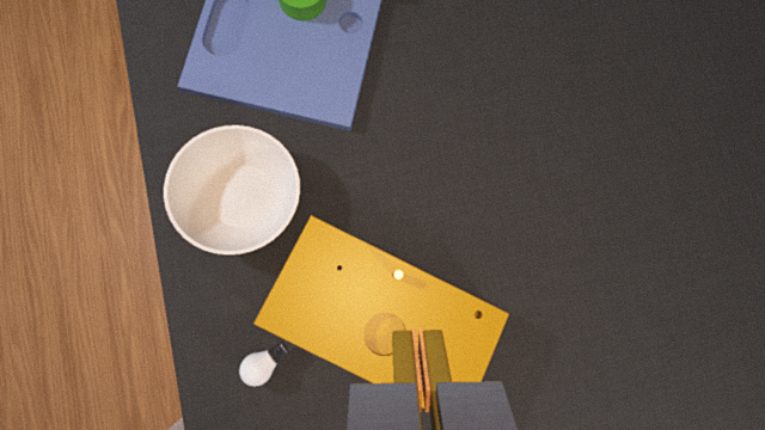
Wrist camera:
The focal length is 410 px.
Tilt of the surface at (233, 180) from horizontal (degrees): 0
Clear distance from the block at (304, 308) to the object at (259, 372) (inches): 0.3
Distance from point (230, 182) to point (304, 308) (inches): 5.8
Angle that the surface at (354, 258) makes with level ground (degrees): 0
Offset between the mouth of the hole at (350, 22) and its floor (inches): 0.3
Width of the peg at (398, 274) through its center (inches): 0.3
